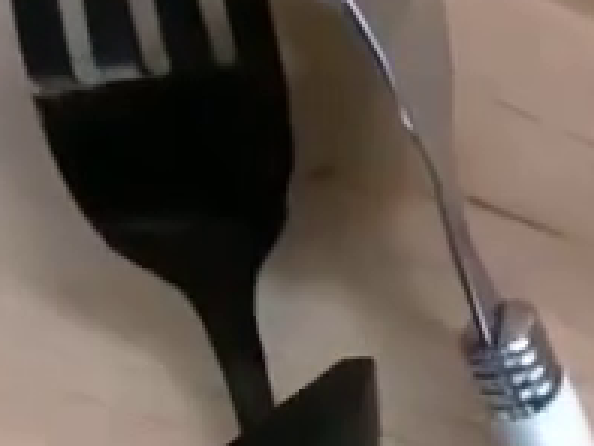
Estimate depth: point x=541, y=188. (in centimeters)
Answer:
11.2
Is the gap between the camera and point x=55, y=302 smaller than 19 cm?
Answer:
Yes.
Checking: how far is point x=483, y=73 from point x=76, y=22 in centimeters?
Answer:
4.3
What distance separates point x=55, y=302 from point x=76, y=339 in centimeters?
Answer:
0.5
What distance separates point x=119, y=275 from the camera in centimeters?
Answer:
12.0
the depth at point x=82, y=227 in centimeters?
Answer:
11.8
